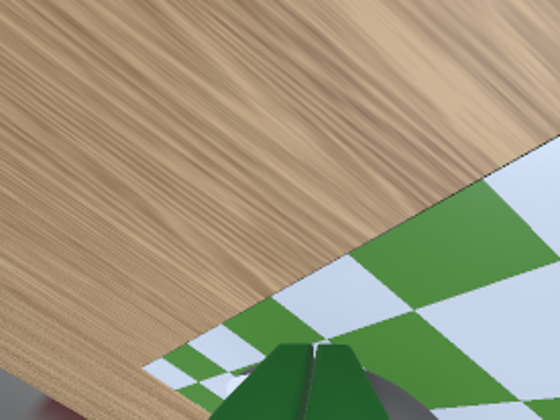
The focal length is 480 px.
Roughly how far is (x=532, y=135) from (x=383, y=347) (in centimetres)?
8.4

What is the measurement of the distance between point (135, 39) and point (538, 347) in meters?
0.10

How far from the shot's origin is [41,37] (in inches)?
4.46

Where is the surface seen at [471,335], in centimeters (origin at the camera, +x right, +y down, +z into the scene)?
(4.6, 3.0, 10.9)

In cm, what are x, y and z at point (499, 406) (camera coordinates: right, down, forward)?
(6.2, 5.6, 12.5)

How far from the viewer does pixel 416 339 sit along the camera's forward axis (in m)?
0.12

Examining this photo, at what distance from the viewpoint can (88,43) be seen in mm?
107

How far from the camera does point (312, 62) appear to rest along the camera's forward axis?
3.16 inches

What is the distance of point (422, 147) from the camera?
80 millimetres

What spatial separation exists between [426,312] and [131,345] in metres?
0.19

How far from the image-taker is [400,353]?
0.431 ft

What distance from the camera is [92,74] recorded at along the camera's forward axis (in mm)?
113

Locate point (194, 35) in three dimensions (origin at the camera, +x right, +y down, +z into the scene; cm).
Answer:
(-1.4, -3.0, 9.0)

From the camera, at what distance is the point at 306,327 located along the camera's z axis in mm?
148

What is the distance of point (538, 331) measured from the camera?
95 millimetres
